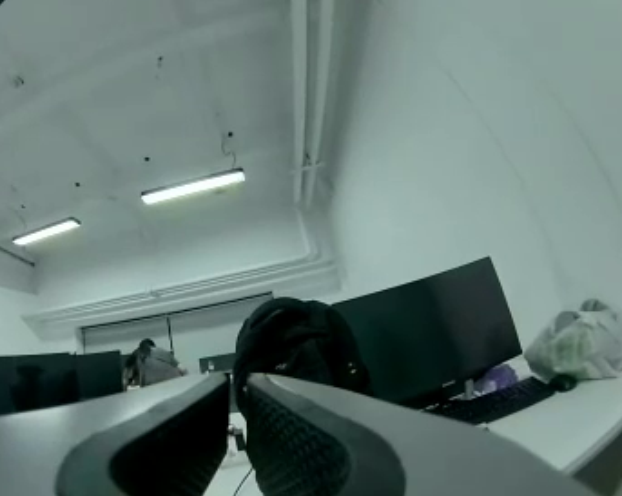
1. How far off is the spot at (93,51) from whoever took this picture?
Maybe 4.7 feet.
2. Which is farther from the spot the photo was taken from, the backpack @ (287,335) or the spot at (325,207)?
The spot at (325,207), by depth.
3. Who's closer to the camera, the spot at (204,210) or the spot at (336,332)?
The spot at (336,332).
4. is the spot at (245,89) further away than 12 feet from cam
(yes/no)
no
5. Does the camera see the spot at (356,131) from a shorter distance than the spot at (365,357)? (yes/no)
no
